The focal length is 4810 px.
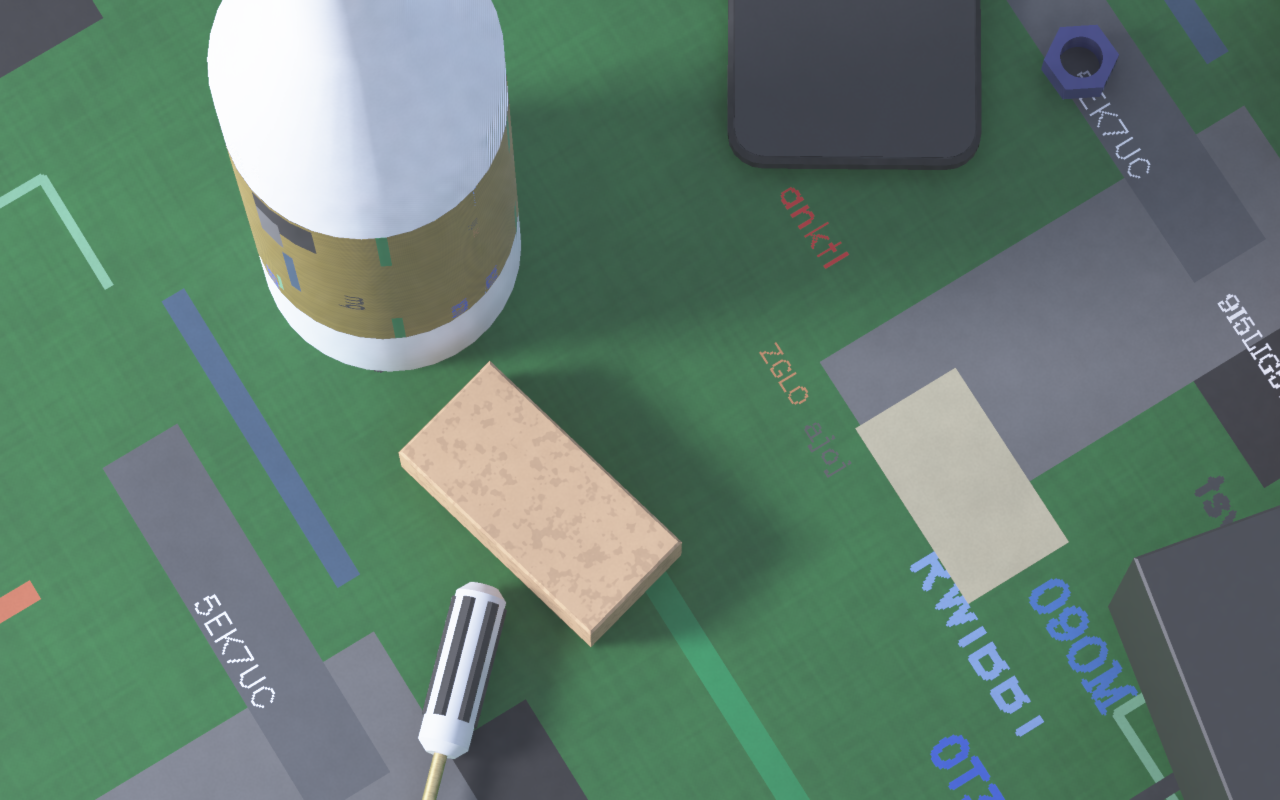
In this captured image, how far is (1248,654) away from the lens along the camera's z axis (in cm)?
130.9

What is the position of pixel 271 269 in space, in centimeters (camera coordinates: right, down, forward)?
(-10.3, -3.7, 134.9)

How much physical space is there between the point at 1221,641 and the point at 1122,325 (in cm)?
13.2

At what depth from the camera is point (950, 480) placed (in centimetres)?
139.6

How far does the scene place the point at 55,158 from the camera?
1.417 meters

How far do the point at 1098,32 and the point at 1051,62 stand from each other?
0.017m

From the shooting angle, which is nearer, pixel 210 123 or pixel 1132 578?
pixel 1132 578

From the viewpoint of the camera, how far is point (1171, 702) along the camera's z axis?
1.337 metres

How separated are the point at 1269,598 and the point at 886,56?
0.211m

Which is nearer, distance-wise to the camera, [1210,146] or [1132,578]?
[1132,578]

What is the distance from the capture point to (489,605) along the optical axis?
1372 mm

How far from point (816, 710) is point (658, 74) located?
0.641 feet

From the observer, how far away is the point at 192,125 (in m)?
1.420

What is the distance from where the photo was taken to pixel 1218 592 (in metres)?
1.313

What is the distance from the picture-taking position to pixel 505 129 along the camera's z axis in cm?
126.5

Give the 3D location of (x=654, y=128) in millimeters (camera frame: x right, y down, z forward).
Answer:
(4, -80, 1420)
